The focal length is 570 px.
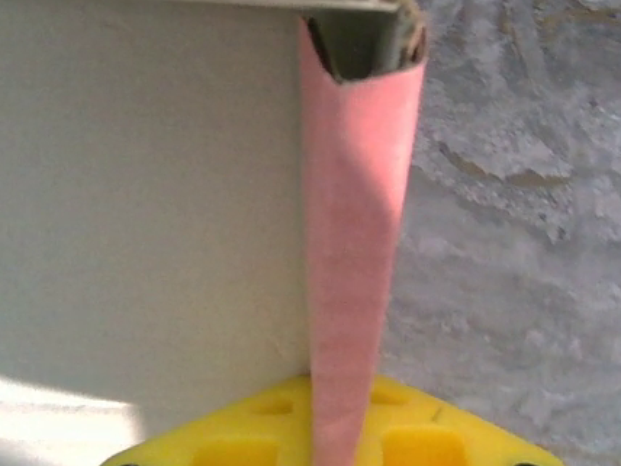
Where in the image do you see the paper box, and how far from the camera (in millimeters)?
(73, 174), 86 millimeters

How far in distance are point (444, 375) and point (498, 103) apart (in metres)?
0.080

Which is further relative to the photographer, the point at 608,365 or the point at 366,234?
the point at 608,365

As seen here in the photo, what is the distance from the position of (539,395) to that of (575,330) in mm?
21

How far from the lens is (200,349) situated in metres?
0.105

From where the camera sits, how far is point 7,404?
0.408 ft

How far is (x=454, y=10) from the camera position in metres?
0.169

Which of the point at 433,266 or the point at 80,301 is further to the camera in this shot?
the point at 433,266

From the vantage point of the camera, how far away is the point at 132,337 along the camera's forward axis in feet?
0.349

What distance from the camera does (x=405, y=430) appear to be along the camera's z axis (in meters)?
0.074

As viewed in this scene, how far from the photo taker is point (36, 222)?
92mm

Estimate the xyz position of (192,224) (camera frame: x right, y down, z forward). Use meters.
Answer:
(-0.018, -0.002, 0.089)

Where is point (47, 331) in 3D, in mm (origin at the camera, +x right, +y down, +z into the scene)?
(-49, 18, 108)

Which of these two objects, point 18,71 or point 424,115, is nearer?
point 18,71

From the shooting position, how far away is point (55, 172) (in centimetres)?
8.6

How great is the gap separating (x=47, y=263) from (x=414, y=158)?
0.100 meters

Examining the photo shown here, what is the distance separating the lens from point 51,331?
0.355 feet

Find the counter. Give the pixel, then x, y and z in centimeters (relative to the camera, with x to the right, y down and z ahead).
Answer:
(581, 276), at (7.6, 1.2, 15.9)
